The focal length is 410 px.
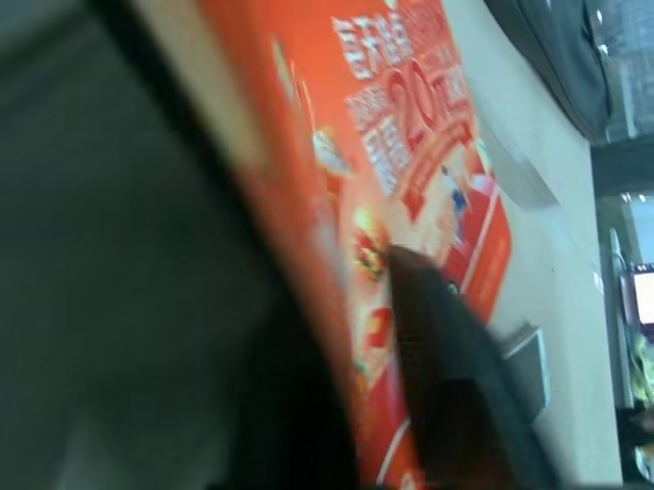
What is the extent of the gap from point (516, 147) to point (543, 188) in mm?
68

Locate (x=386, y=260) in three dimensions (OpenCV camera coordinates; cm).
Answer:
(1.3, 0.3, 8.6)

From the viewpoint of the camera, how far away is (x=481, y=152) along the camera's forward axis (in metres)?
0.198

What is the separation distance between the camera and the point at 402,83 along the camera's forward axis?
0.439ft

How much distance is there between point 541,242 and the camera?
0.256 metres

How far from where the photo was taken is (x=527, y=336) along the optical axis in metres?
0.186

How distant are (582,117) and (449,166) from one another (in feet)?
0.975

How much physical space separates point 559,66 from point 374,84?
24.1 cm

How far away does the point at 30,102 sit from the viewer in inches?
2.85

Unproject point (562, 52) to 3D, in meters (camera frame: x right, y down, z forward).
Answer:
(0.168, -0.139, 0.283)

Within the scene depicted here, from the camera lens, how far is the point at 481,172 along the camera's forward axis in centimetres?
19.3

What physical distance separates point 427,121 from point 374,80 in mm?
43

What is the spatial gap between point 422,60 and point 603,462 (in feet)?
1.177

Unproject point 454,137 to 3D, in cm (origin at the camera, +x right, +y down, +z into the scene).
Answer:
(5.4, -4.6, 17.1)

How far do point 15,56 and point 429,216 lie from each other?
115 mm

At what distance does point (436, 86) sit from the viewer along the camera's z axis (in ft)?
0.531

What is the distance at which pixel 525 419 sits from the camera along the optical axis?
6.3 cm

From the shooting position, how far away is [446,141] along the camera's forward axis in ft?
0.531
